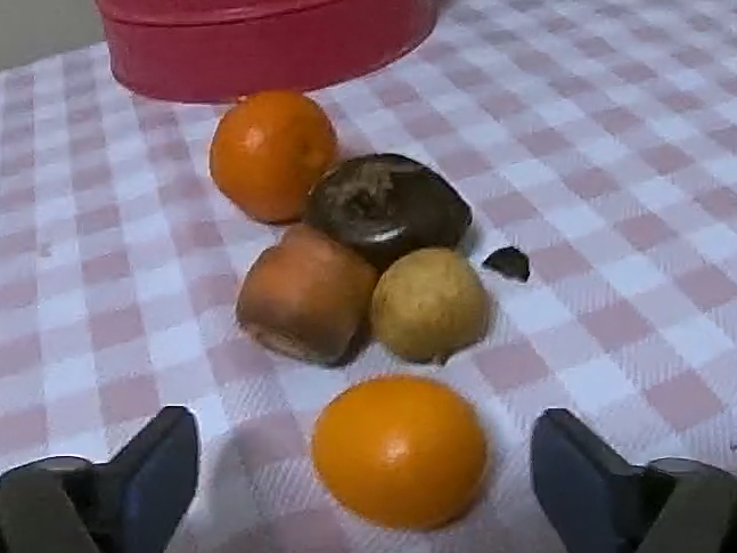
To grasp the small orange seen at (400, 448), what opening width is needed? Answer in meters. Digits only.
0.034
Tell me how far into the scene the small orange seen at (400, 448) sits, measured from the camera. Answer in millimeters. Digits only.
151
